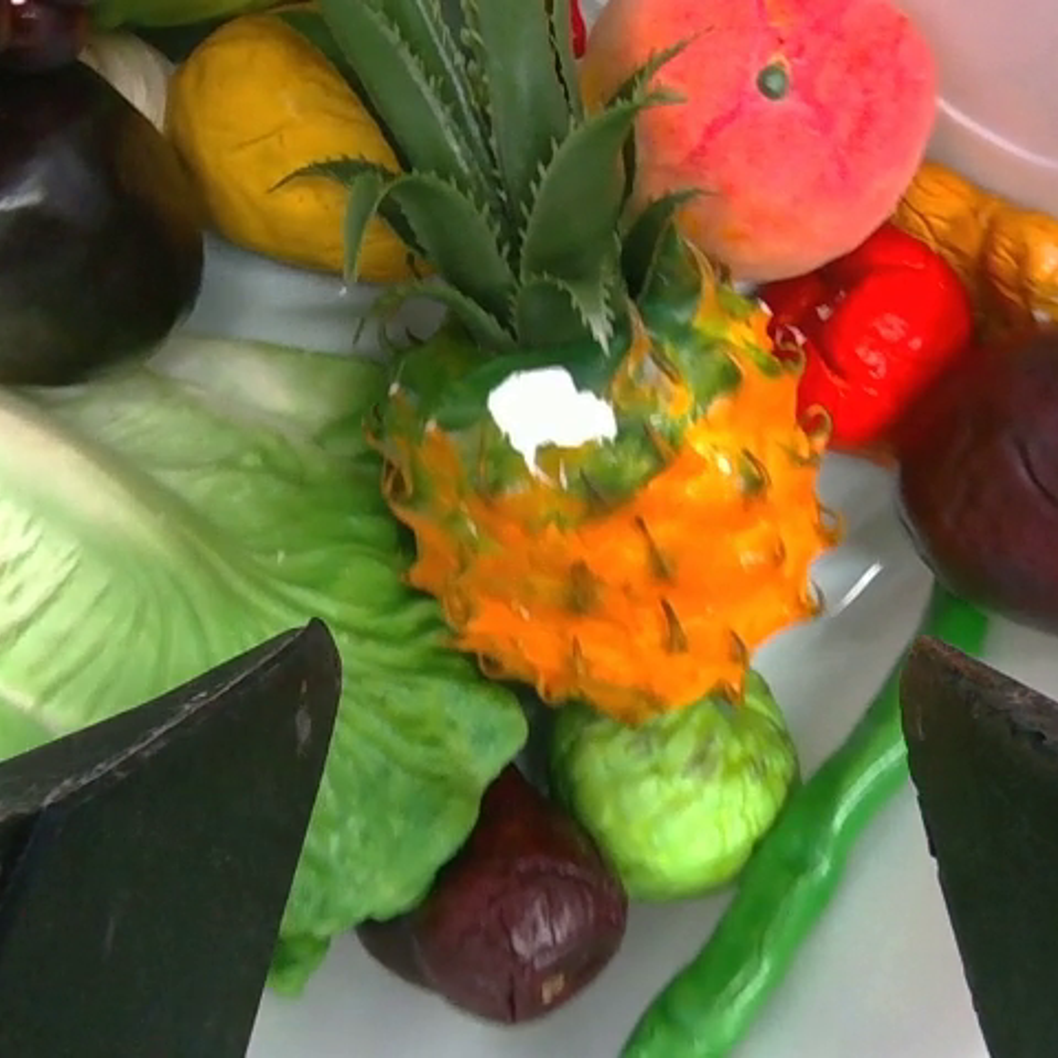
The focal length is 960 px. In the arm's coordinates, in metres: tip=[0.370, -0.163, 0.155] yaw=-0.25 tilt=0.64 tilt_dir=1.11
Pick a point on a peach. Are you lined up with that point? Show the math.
Peach: at (790, 137)
Going straight down, the gripper lands at: (588, 587)
Gap right in the picture ~ 0.046 m
Gap up in the picture ~ 0.088 m
Picture right, in the arm's axes = (cos(yaw), sin(yaw)) = (cos(-0.25), sin(-0.25)) = (0.969, -0.247)
Picture up, in the arm's axes = (-sin(yaw), cos(yaw)) = (0.247, 0.969)
Move = gap right * picture right + gap up * picture up = 0.046 * (0.969, -0.247) + 0.088 * (0.247, 0.969) = (0.066, 0.074) m
Goal = tip + move = (0.370, -0.163) + (0.066, 0.074) = (0.436, -0.089) m
Distance to move = sqrt(0.066**2 + 0.074**2) = 0.099 m
Lined up (within 0.02 m)? 0.099 >= 0.02, so no
